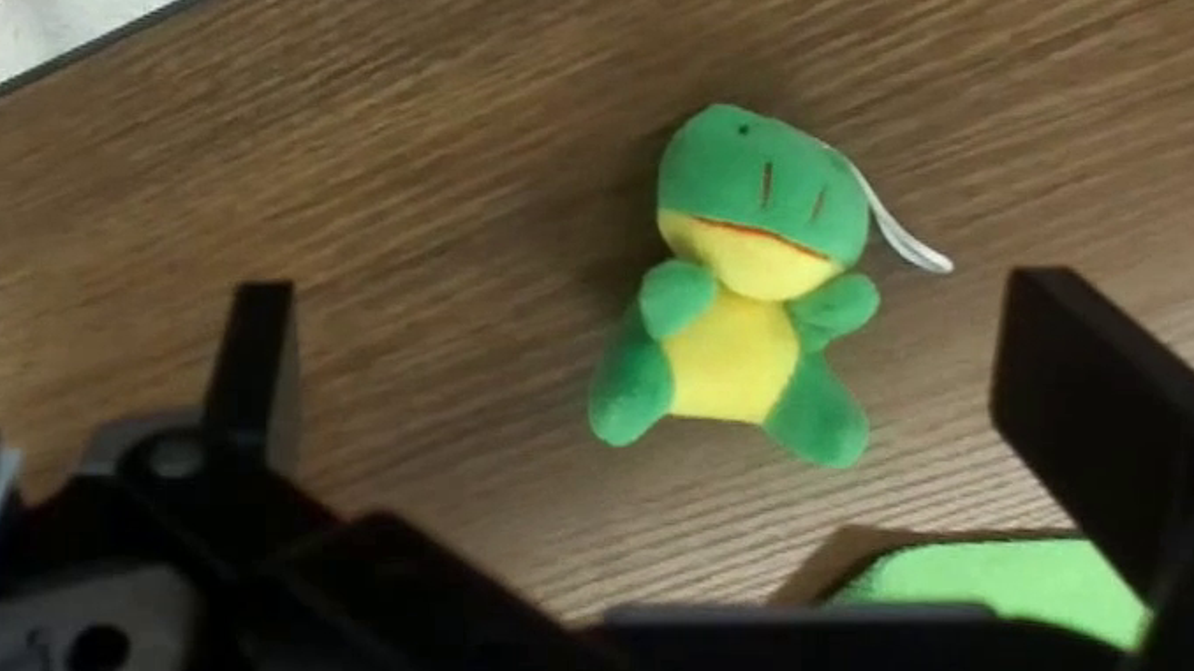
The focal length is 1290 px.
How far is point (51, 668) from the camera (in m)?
0.109
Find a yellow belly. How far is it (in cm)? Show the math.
Position in the image: (737, 349)
Endpoints: (662, 348), (795, 361)
Span in the image = sqrt((795 - 662)^2 + (361 - 348)^2) = 134 px
Actual span: about 2.6 cm
Depth = focal length * actual span / span in the image = 1290 * 2.6 / 134 = 25.0 cm
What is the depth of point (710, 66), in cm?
25.1
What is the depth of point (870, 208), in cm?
26.1
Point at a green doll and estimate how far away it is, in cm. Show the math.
Position in the image: (766, 203)
Endpoints: (743, 421), (827, 145)
Span in the image = sqrt((827 - 743)^2 + (421 - 145)^2) = 288 px
Actual span: about 5.6 cm
Depth = focal length * actual span / span in the image = 1290 * 5.6 / 288 = 25.1 cm
